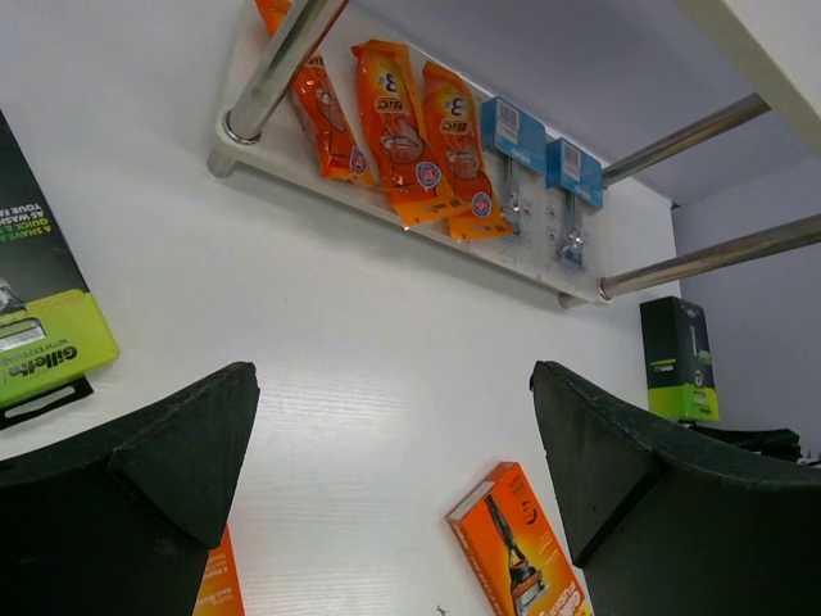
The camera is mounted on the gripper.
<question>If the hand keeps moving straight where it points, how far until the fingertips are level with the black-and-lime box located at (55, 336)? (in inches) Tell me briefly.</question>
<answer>The black-and-lime box located at (55, 336): 3.8 inches.</answer>
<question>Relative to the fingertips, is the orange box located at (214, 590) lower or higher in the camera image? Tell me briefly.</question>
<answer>In the camera image, the orange box located at (214, 590) appears lower than the fingertips.</answer>
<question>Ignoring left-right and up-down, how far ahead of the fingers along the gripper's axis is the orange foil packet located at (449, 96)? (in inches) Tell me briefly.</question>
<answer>Still 16.1 inches.</answer>
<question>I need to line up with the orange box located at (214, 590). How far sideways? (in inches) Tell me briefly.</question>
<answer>5.1 inches left, roughly.</answer>
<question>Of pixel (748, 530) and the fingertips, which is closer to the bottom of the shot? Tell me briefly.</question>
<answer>Pixel (748, 530) is nearer the bottom of the shot than the fingertips.</answer>
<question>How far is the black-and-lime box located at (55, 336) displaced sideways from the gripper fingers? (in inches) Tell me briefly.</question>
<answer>Approximately 8.2 inches left.</answer>
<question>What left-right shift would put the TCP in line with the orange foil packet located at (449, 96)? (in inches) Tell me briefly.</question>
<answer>1.7 inches right or so.</answer>
